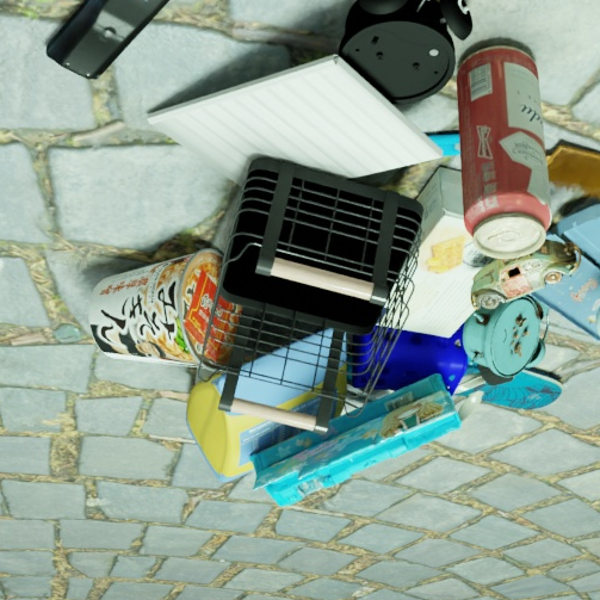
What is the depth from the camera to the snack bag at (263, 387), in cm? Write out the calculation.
Opposite edges: (188, 427), (346, 355)
True span across the view ~ 19.0 cm
Span in pixels = sqrt((346 - 188)**2 + (427 - 355)**2) = 174 px
Focal length ~ 1090 px
Depth = focal length * true span / span in pixels = 1090 * 19.0 / 174 = 119.0 cm
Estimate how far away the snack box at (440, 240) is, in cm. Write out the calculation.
Opposite edges: (458, 169), (409, 331)
True span across the view ~ 16.8 cm
Span in pixels = sqrt((458 - 409)**2 + (331 - 169)**2) = 169 px
Depth = focal length * true span / span in pixels = 1090 * 16.8 / 169 = 108.4 cm
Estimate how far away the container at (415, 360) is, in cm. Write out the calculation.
Opposite edges: (349, 358), (468, 361)
True span across the view ~ 13.3 cm
Span in pixels = sqrt((468 - 349)**2 + (361 - 358)**2) = 119 px
Depth = focal length * true span / span in pixels = 1090 * 13.3 / 119 = 121.8 cm
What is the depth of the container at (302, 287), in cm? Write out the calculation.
Opposite edges: (337, 176), (268, 420)
True span across the view ~ 23.2 cm
Span in pixels = sqrt((337 - 268)**2 + (420 - 176)**2) = 254 px
Depth = focal length * true span / span in pixels = 1090 * 23.2 / 254 = 99.6 cm
